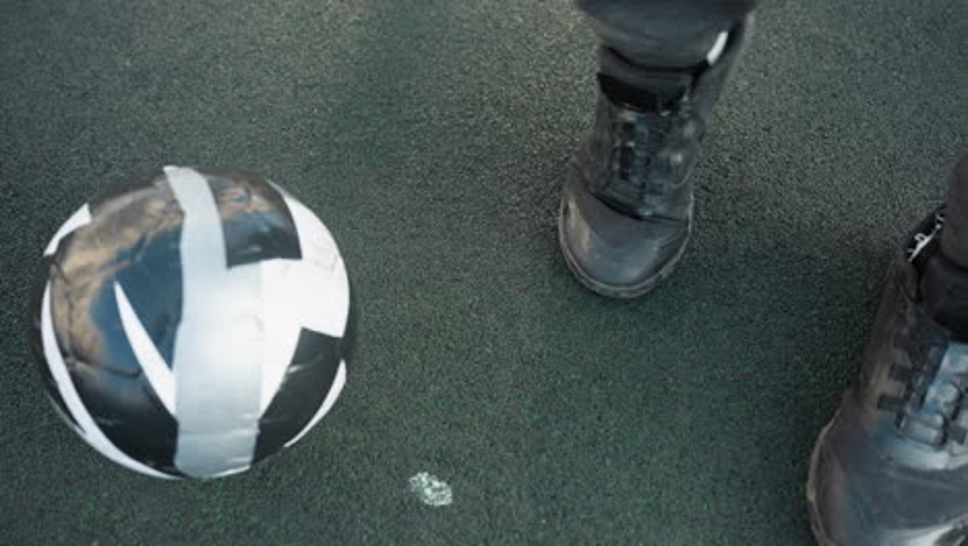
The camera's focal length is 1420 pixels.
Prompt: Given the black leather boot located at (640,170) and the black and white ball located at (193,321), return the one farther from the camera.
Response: the black leather boot

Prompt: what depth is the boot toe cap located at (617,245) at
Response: about 113.1 centimetres

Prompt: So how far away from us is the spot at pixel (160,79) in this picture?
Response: about 130.2 centimetres

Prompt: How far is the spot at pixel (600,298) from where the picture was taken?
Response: about 115.7 centimetres

